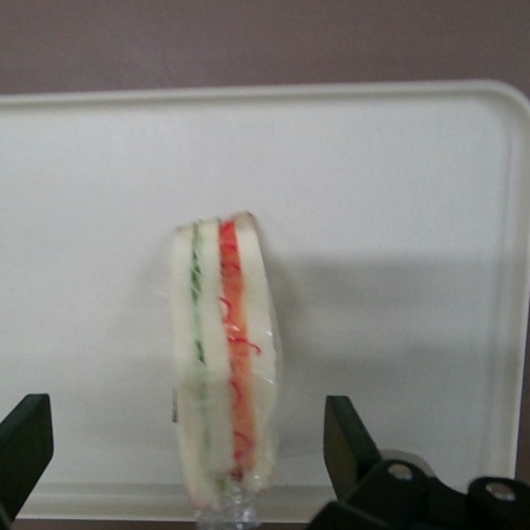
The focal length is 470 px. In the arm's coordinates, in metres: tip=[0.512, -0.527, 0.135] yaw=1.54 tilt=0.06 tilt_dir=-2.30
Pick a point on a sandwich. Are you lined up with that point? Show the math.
Sandwich: pixel (223, 368)
Spot straight below the gripper: (207, 342)
Error right in the picture ≈ 0.008 m
Error up in the picture ≈ -0.012 m
Picture right, in the arm's axes = (cos(yaw), sin(yaw)) = (cos(1.54), sin(1.54)) = (0.031, 1.000)
Picture up, in the arm's axes = (-sin(yaw), cos(yaw)) = (-1.000, 0.031)
Move = error right * picture right + error up * picture up = 0.008 * (0.031, 1.000) + (-0.012) * (-1.000, 0.031) = (0.012, 0.008) m
New position = tip + move = (0.512, -0.527) + (0.012, 0.008) = (0.524, -0.519) m
Length of the move = sqrt(0.012^2 + 0.008^2) = 0.014 m
Lined up (within 0.02 m)? 0.014 < 0.02, so yes
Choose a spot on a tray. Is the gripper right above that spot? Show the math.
Tray: pixel (417, 198)
Spot straight below the gripper: (207, 342)
Error right in the picture ≈ 0.120 m
Error up in the picture ≈ 0.068 m
Picture right, in the arm's axes = (cos(yaw), sin(yaw)) = (cos(1.54), sin(1.54)) = (0.031, 1.000)
Picture up, in the arm's axes = (-sin(yaw), cos(yaw)) = (-1.000, 0.031)
Move = error right * picture right + error up * picture up = 0.120 * (0.031, 1.000) + 0.068 * (-1.000, 0.031) = (-0.064, 0.122) m
New position = tip + move = (0.512, -0.527) + (-0.064, 0.122) = (0.448, -0.405) m
Length of the move = sqrt((-0.064)^2 + 0.122^2) = 0.138 m
Lined up (within 0.02 m)? 0.138 >= 0.02, so no
